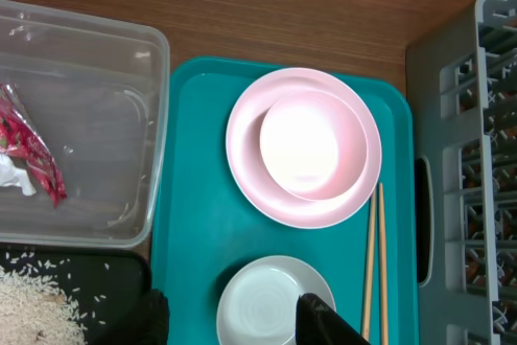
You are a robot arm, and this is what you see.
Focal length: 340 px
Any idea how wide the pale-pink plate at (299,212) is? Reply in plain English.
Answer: To fit around the pale-pink plate at (299,212), the fingers should spread 18.1 centimetres.
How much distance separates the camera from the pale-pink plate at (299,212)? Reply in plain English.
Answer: The pale-pink plate at (299,212) lies at roughly 37.9 centimetres from the camera.
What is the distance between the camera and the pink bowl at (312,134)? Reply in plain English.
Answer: The image puts the pink bowl at (312,134) at a depth of 39.9 centimetres.
